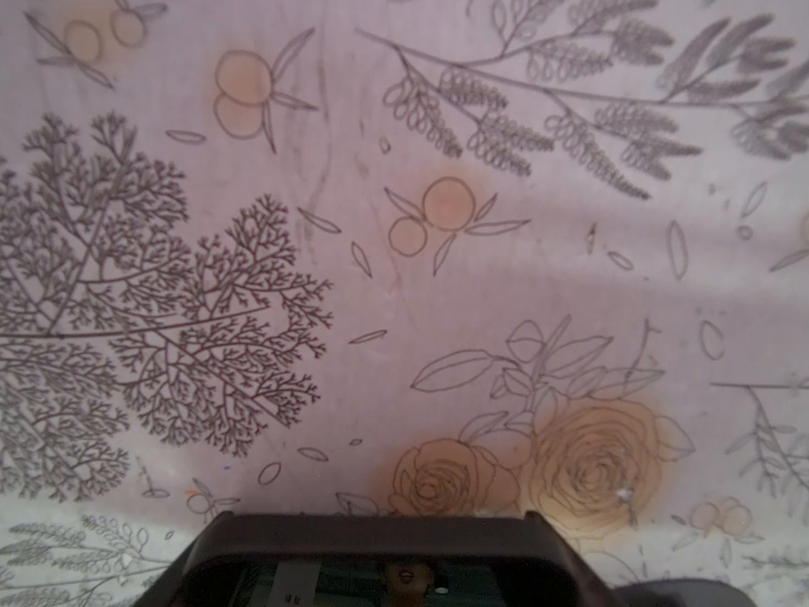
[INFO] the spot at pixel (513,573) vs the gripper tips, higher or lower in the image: Lower
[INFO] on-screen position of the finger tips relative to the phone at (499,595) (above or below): Above
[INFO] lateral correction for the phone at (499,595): Right
